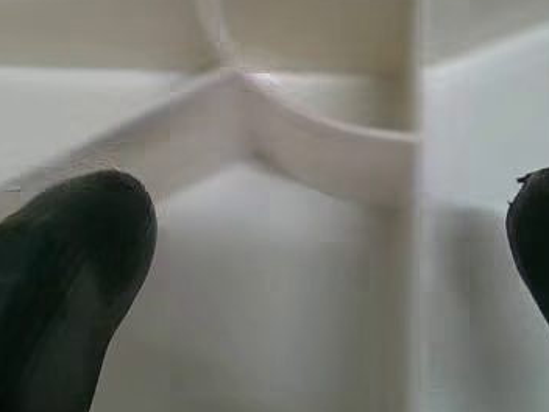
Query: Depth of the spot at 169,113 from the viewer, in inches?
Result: Around 4.4 in.
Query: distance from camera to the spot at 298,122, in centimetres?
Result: The depth is 11.0 cm.
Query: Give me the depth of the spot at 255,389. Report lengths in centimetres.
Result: The depth is 11.1 cm.
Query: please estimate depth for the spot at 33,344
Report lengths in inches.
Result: Depth: 2.5 in.
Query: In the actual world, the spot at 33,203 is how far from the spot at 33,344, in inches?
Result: ~0.9 in
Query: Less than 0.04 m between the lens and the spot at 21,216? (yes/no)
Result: no
